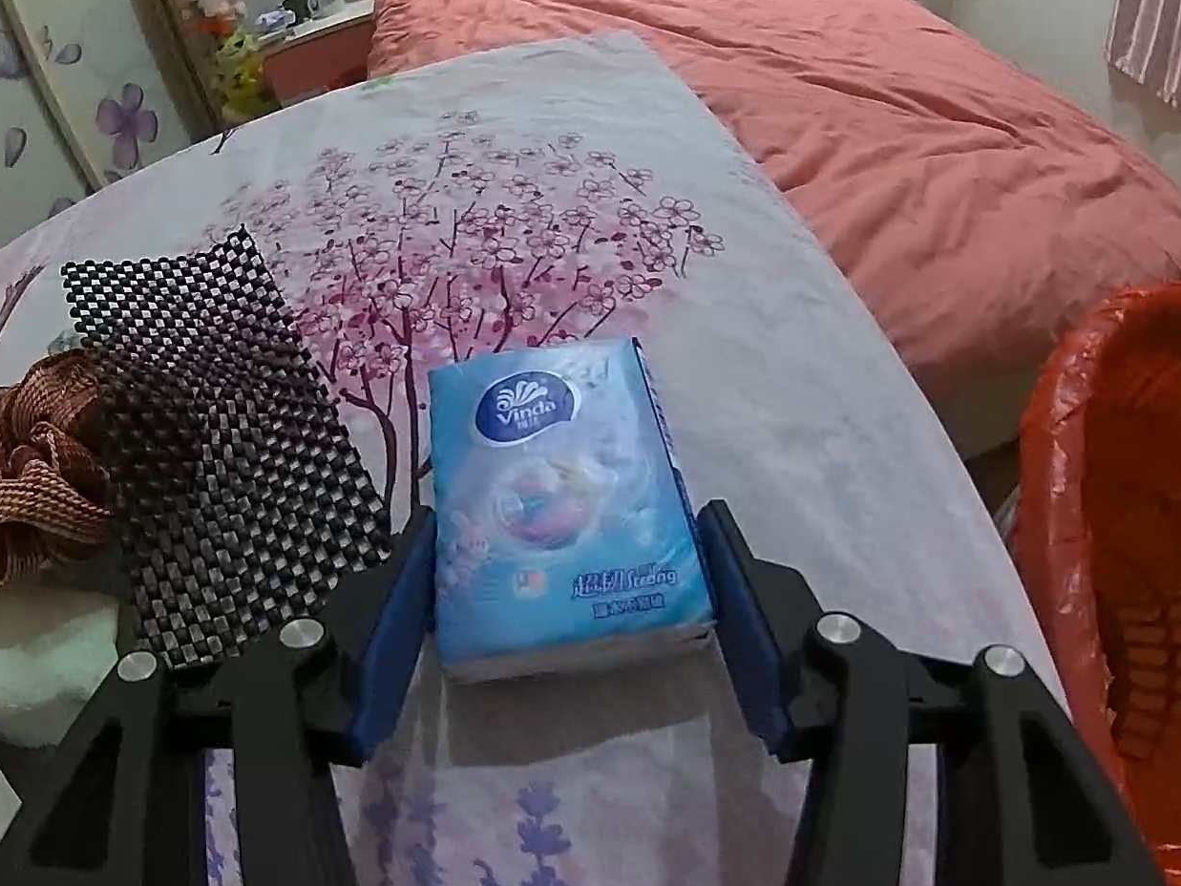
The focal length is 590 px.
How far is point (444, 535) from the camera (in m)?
0.108
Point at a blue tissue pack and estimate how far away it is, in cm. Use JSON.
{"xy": [566, 531], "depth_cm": 10.6}
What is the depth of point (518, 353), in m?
0.133
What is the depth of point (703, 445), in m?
0.138
